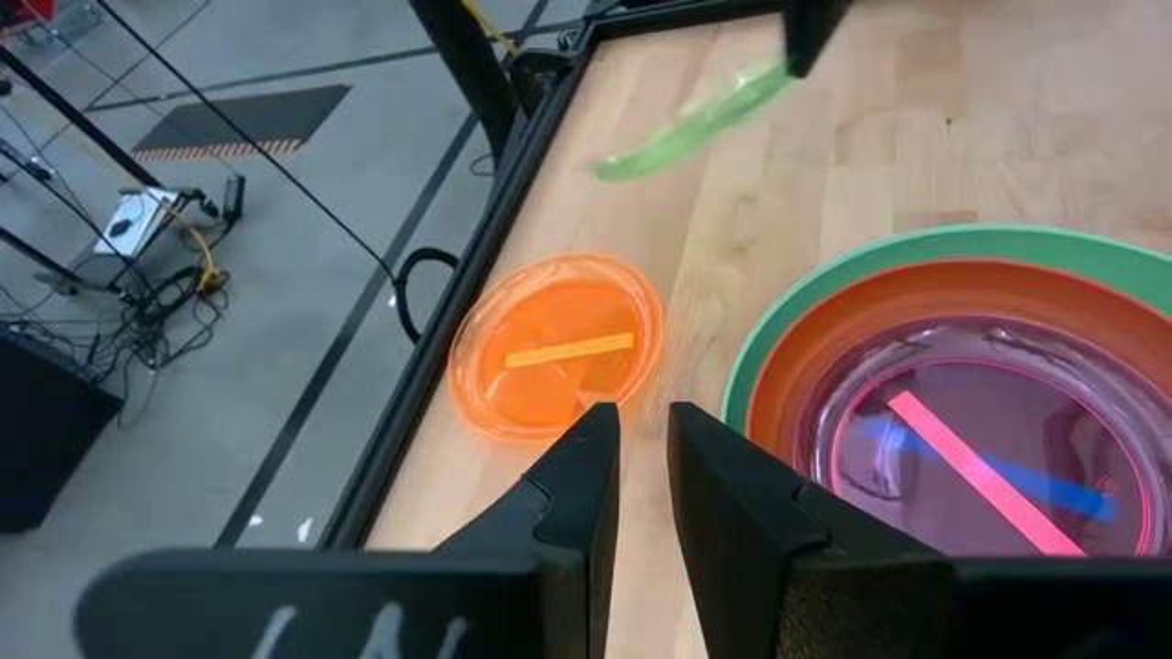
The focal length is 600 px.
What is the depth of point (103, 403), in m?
1.969
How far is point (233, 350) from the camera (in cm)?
201.8
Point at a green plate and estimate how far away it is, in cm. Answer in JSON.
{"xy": [1101, 259], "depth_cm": 29.9}
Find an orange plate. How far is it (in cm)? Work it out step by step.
Pixel: (559, 337)
Opposite edges: (454, 398), (655, 292)
Size in pixels = √((655 − 454)² + (398 − 292)²) = 227 px
Actual size ≈ 16.0 cm
Depth = focal length × actual size / size in pixels = 600 × 16.0 / 227 = 42.3 cm
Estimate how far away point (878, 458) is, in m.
0.282
